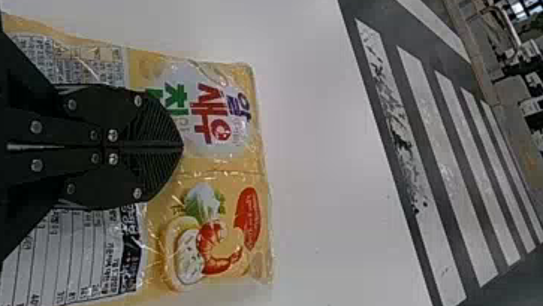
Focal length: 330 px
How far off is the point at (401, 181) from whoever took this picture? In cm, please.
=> 221.3 cm
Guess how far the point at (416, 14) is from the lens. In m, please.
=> 4.152 m
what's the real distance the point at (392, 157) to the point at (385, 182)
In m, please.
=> 1.884 m
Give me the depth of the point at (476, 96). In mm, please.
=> 4921 mm
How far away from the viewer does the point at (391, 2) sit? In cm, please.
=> 355.2 cm
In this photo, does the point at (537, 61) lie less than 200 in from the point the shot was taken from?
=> No
